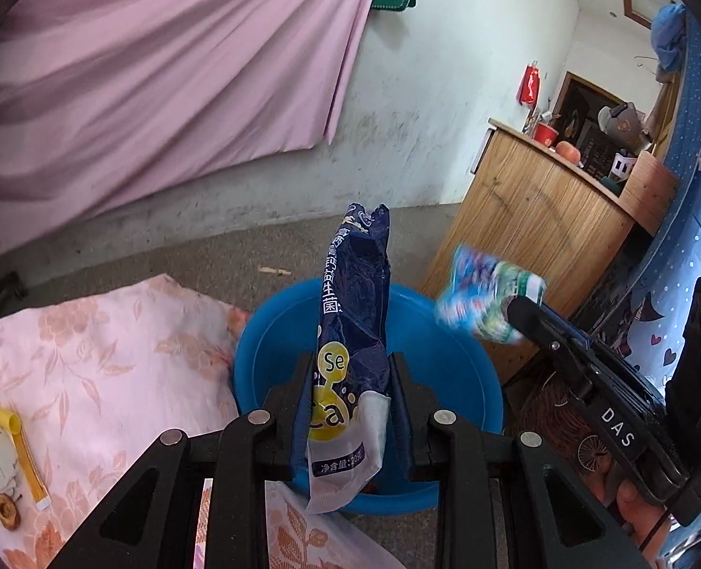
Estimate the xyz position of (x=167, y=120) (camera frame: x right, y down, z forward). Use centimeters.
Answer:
(-53.4, -48.2, 63.1)

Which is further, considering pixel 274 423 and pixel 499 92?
pixel 499 92

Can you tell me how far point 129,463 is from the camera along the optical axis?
109 mm

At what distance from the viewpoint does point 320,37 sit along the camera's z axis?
0.732 meters

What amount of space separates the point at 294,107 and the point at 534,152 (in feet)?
2.572

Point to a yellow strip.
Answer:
(25, 452)

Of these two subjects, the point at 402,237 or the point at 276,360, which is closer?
the point at 276,360

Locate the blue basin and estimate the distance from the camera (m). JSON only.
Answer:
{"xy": [483, 390], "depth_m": 0.281}

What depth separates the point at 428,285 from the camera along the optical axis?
2.781ft

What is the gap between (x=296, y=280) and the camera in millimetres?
1051

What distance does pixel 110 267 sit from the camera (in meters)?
0.798

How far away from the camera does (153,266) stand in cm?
87.8

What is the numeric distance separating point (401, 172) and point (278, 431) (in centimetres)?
172.9

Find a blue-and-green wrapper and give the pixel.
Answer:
(486, 295)

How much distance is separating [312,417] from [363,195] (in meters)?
1.557

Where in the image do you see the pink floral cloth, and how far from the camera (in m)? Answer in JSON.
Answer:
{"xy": [108, 347], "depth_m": 0.161}

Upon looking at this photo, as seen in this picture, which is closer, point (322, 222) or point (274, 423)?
point (274, 423)

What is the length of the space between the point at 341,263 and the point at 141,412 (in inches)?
6.18

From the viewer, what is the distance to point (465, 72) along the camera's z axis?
1350 mm

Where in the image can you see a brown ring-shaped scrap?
[6, 512]

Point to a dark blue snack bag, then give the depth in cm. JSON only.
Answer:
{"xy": [354, 328], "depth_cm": 11.3}

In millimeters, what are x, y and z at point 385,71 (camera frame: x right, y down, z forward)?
(159, -965, 1064)

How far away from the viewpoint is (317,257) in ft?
3.923
